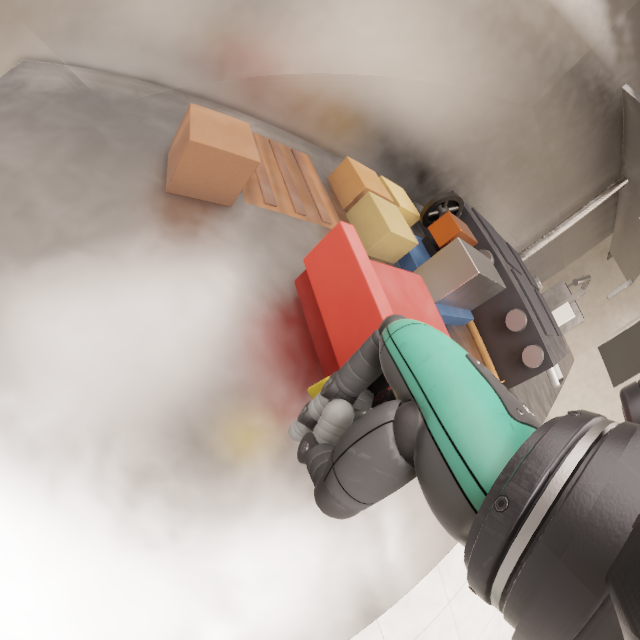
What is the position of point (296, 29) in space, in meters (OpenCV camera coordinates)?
(-0.039, -0.486, 0.365)

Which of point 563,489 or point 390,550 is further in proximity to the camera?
point 390,550

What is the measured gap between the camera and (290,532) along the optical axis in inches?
7.64

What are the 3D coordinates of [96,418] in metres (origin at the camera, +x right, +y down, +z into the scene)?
(-0.140, 0.062, 0.155)

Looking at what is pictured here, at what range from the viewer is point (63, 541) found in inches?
4.02

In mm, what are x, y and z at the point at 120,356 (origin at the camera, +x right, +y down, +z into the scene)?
(-137, 25, 185)

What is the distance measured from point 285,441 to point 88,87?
0.530 metres

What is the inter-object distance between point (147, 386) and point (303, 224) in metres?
0.298

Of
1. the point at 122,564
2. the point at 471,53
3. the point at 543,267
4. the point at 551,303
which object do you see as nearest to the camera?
the point at 122,564

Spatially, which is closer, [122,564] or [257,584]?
[122,564]

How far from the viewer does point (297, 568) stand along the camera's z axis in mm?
179

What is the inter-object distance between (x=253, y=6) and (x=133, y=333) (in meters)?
0.512

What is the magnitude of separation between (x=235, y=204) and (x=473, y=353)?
1.660 feet

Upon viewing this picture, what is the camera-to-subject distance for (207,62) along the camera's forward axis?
377 millimetres

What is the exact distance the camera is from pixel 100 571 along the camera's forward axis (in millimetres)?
106

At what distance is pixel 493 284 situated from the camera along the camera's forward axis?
49.3cm

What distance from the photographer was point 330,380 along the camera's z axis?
0.162 meters

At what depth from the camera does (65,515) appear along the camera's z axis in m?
0.112

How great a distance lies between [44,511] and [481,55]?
92.2 cm

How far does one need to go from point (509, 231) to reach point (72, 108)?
154.1 centimetres

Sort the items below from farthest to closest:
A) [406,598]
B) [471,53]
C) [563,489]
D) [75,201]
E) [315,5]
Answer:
[406,598], [471,53], [315,5], [75,201], [563,489]

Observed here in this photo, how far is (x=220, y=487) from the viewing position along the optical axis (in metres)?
0.184

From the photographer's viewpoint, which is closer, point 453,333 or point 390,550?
point 390,550
